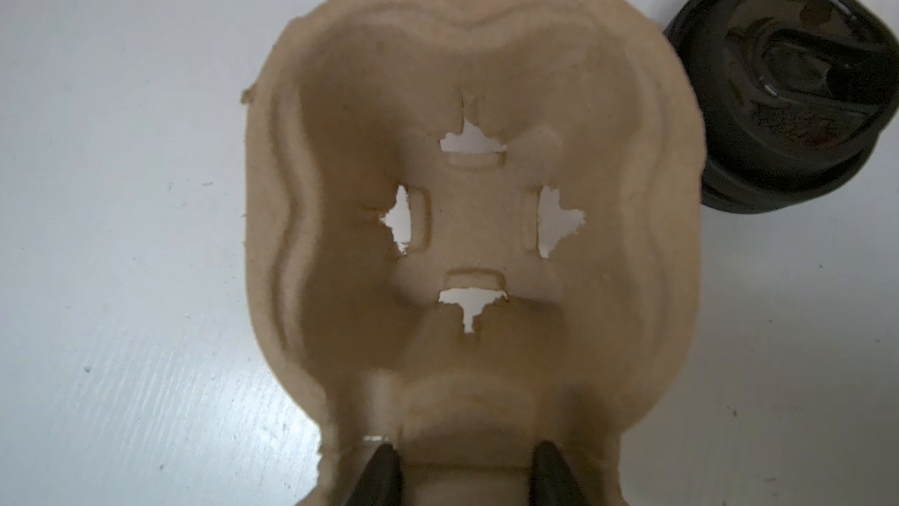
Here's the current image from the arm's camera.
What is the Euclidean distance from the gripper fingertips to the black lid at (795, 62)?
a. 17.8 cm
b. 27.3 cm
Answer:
a
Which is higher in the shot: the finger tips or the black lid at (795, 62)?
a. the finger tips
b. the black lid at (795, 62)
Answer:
b
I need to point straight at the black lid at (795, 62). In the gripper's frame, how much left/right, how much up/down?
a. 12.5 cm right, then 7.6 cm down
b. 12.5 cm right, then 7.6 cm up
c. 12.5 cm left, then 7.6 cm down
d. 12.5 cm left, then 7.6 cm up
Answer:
b
